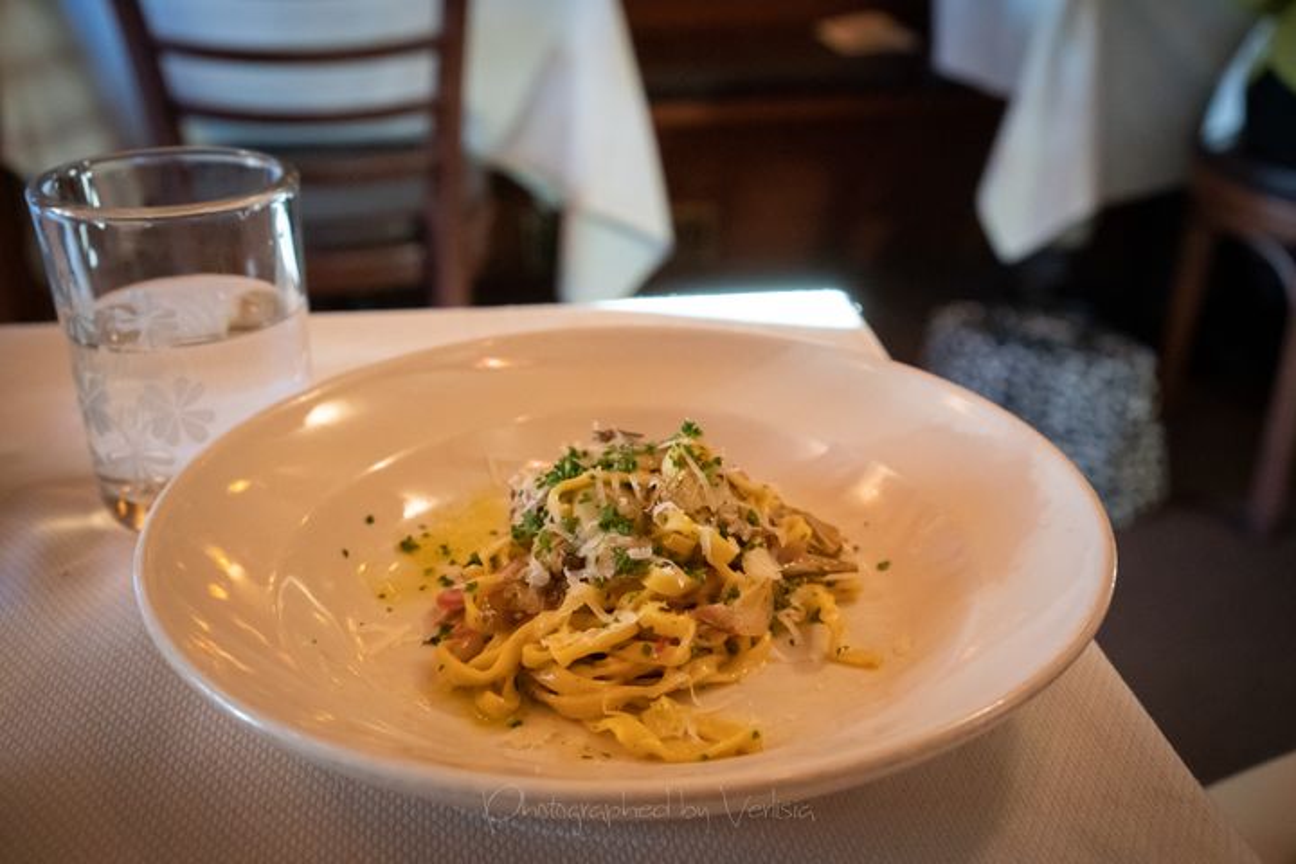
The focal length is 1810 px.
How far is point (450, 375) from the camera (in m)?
0.605
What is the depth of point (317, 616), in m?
0.508
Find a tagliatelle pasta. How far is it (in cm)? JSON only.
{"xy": [639, 594], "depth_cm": 50.7}
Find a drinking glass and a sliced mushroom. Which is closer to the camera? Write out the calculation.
Drinking glass: pixel (171, 303), depth ~ 58.7 cm
Sliced mushroom: pixel (818, 566), depth ~ 52.4 cm
Depths: 52.4 < 58.7
Closer: sliced mushroom
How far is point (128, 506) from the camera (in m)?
0.574
